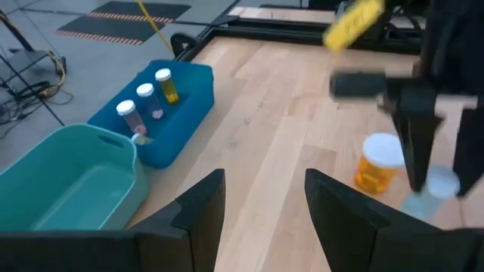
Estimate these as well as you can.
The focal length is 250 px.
Which direction, right or left, would the bottle @ (145, 91) travel in this view if relocated to the gripper's other side?
Options: right | left
-> right
Sliding a ruler held flat across the picture from its top edge downward, which of the white cap @ (382, 146) or the bottle @ (145, 91) does the ruler reach first?
Options: the white cap | the bottle
-> the bottle
Would a leftward sideways sweep of the gripper, in the camera's view, be the direction that could clip the white cap @ (382, 146)?
Options: no | yes
-> no
Would rotating the camera to the left push the bottle @ (145, 91) further from the centre of view?
Options: no | yes
-> no
Stitching this image onto the left end of a panorama, would the white cap @ (382, 146) sit nearer the stitch line than the far edge?
Options: no | yes
-> yes
